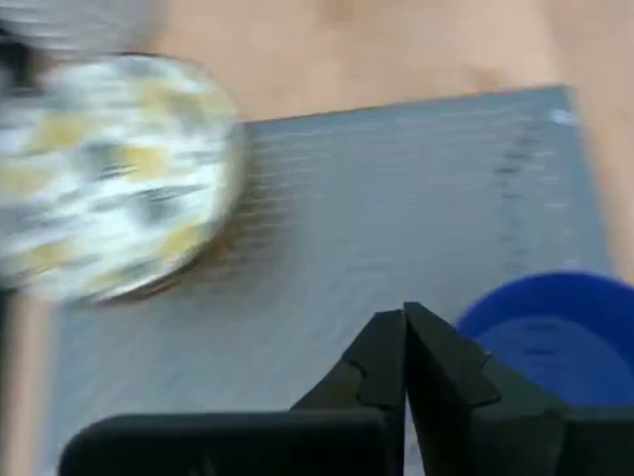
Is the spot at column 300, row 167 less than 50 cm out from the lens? yes
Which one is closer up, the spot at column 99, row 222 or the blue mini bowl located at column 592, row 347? the blue mini bowl located at column 592, row 347
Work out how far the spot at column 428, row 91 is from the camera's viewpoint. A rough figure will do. roughly 40 cm
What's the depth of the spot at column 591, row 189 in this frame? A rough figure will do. roughly 22 cm
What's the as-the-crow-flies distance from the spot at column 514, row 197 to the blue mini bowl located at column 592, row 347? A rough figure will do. roughly 8 cm
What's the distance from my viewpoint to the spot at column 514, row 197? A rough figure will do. roughly 22 cm
